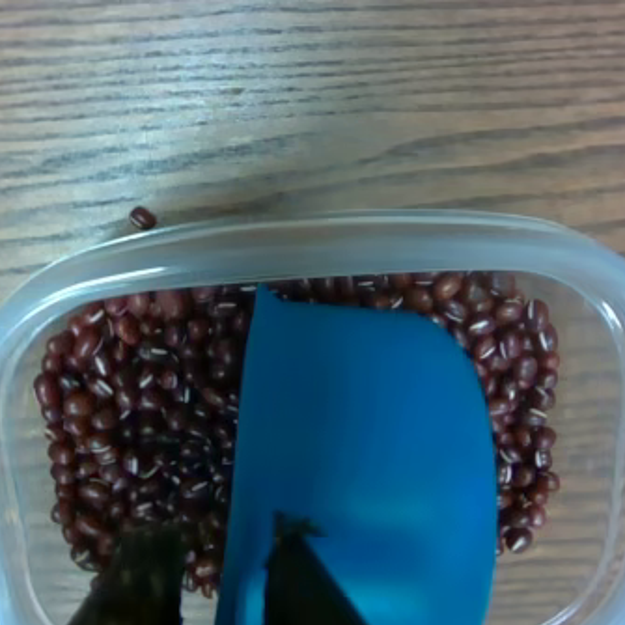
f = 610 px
The end effector reaches the blue scoop with its fingertips after moving 2.4cm right, 1.0cm up and 2.7cm forward.
The lateral move that lines the hand up with the bowl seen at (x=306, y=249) is 1.4cm right.
The axial distance from the jaws to the bowl is 4.3cm.
